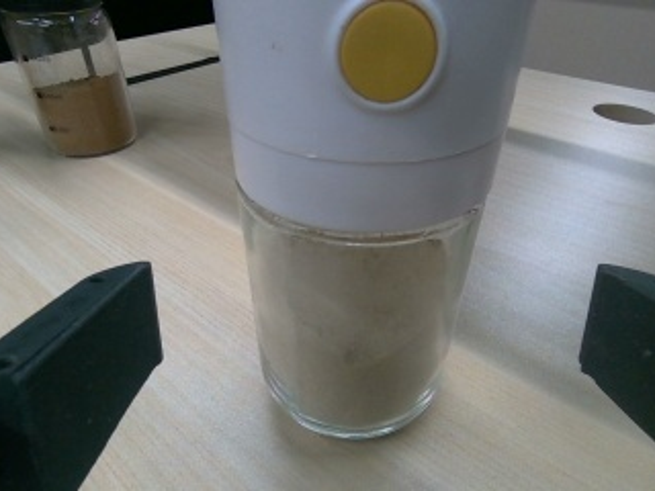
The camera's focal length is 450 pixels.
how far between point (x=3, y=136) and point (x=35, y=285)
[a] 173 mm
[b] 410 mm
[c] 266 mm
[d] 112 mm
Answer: [c]
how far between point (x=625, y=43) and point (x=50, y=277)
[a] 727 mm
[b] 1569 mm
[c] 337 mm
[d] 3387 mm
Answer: [b]
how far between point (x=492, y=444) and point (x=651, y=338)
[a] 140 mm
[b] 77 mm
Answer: [a]
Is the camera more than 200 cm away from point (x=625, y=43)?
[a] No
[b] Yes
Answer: [a]
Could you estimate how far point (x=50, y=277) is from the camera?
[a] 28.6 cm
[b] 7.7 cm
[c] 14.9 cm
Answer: [a]
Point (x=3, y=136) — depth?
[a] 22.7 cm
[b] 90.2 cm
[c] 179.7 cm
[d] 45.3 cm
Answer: [d]
